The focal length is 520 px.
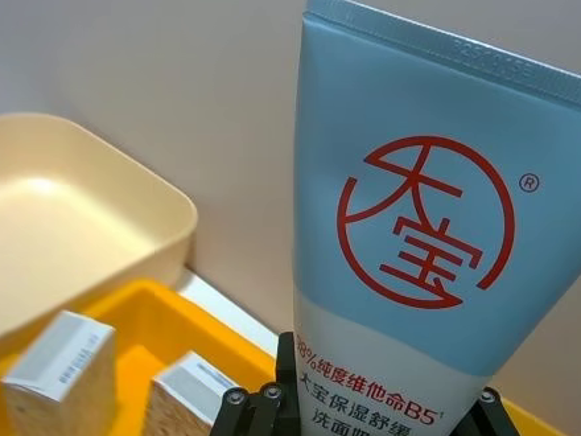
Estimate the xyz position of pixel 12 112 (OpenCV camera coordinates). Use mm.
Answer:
(-340, -128, 666)

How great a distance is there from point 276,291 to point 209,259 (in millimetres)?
86

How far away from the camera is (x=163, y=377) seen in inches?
12.28

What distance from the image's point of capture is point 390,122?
9.0 cm

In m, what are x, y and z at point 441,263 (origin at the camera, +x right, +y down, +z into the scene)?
(0.028, 0.008, 0.094)

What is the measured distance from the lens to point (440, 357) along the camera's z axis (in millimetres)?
106

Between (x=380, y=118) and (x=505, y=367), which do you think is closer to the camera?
(x=380, y=118)

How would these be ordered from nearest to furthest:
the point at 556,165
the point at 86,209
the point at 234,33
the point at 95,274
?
the point at 556,165 → the point at 234,33 → the point at 95,274 → the point at 86,209

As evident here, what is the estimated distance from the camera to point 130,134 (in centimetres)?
54.4

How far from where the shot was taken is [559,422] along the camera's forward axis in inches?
14.07

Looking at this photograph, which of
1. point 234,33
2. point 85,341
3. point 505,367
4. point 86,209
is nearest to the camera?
point 85,341

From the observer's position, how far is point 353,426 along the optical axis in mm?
127

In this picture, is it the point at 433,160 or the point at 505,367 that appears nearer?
the point at 433,160

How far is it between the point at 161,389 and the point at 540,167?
0.278 metres

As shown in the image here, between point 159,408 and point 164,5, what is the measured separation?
33.0 cm

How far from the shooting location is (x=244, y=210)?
1.570 ft

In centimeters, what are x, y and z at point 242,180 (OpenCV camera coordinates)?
(-4.2, -3.3, 46.8)

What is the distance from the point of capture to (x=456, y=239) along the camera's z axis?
91 millimetres

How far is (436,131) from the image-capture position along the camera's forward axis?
86mm

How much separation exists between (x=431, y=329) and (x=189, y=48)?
16.02 inches

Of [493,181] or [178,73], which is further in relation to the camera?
[178,73]

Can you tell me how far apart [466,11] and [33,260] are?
0.432m

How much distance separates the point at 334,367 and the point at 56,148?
1.799 feet
